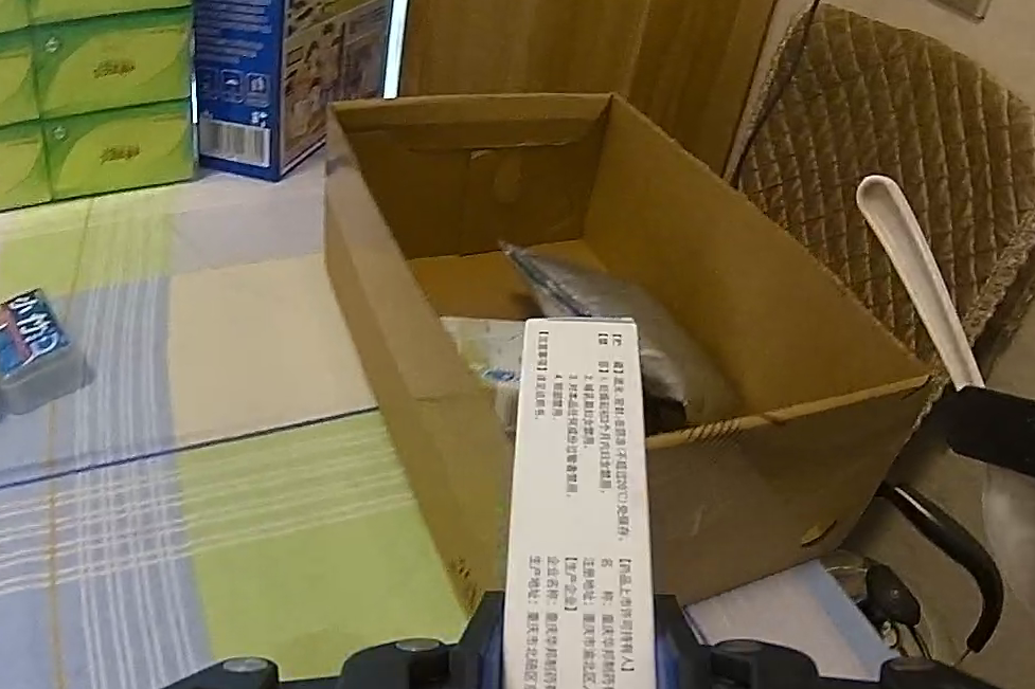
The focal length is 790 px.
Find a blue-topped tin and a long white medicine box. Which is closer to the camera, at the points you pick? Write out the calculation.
Blue-topped tin: pixel (30, 348), depth ~ 38.2 cm
Long white medicine box: pixel (584, 550), depth ~ 13.8 cm
Comparison: 13.8 < 38.2
Answer: long white medicine box
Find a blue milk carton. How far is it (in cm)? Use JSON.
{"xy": [301, 12], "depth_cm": 54.7}
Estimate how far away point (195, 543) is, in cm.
35.6
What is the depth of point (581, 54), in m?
0.853
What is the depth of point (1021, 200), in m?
0.647
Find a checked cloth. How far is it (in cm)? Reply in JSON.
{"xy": [70, 507], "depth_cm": 35.1}
